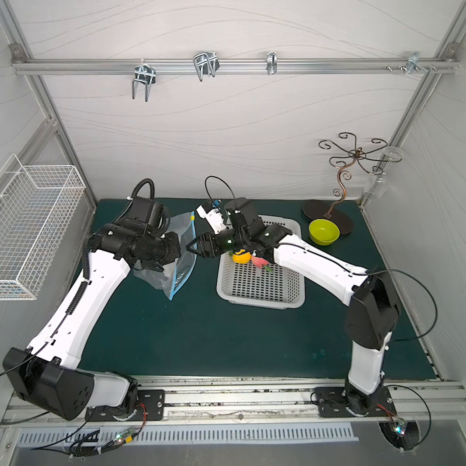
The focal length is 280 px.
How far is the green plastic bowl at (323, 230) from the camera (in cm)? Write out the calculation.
Edge pixels: (312, 219), (334, 242)
Physical size ~ 11.7 cm
Apparent size = sqrt((334 - 312)**2 + (242 - 219)**2) = 32 px
Depth = focal length * physical size / apparent size = 280 * 11.7 / 32 = 102.4 cm
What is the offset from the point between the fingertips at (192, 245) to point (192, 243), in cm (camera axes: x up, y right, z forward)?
0.7, 0.4, -4.7
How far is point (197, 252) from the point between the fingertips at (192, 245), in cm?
5.8
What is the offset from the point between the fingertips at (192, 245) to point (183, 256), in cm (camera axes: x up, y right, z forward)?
-3.8, -3.0, 4.9
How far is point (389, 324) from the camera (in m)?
0.514
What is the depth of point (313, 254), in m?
0.567
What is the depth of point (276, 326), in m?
0.897
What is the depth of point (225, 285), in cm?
92.5
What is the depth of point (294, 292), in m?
0.903
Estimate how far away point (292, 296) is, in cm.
90.0
